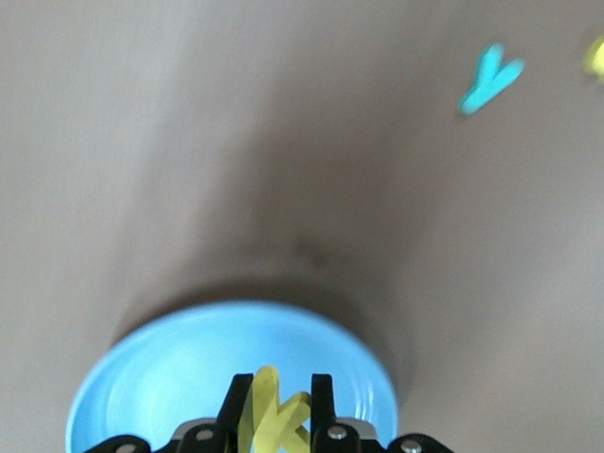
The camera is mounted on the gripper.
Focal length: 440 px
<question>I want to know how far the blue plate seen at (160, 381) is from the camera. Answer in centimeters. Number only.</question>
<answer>26.2</answer>
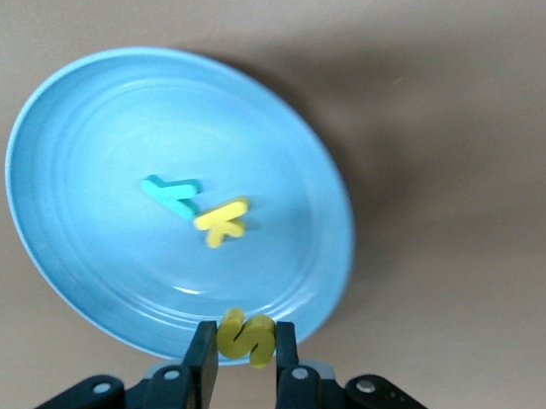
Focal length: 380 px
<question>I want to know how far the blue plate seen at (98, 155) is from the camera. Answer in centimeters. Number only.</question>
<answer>21.4</answer>
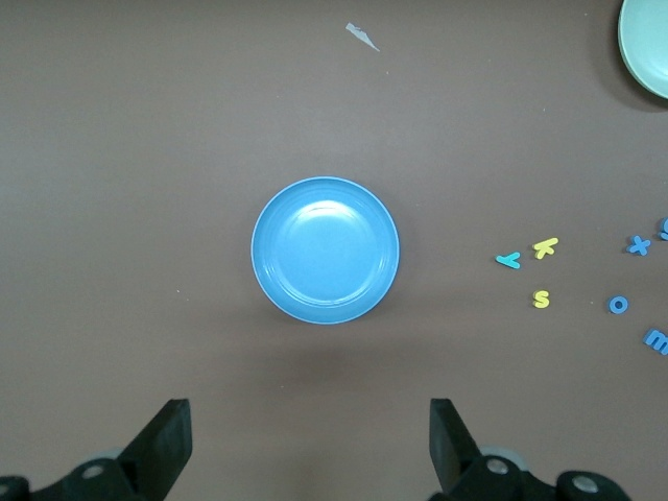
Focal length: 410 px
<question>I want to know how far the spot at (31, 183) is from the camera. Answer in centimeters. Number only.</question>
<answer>55.7</answer>
